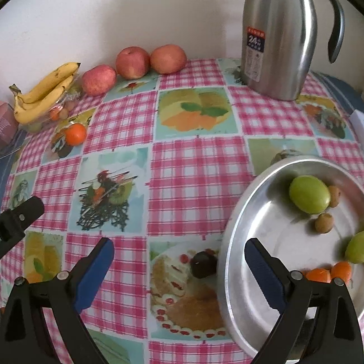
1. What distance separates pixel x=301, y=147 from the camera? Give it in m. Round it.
0.19m
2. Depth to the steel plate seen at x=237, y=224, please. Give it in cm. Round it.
14cm
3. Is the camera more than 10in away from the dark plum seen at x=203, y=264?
no
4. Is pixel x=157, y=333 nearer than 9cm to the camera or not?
no
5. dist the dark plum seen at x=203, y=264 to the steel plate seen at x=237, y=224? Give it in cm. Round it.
5cm
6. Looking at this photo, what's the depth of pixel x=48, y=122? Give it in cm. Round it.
30cm
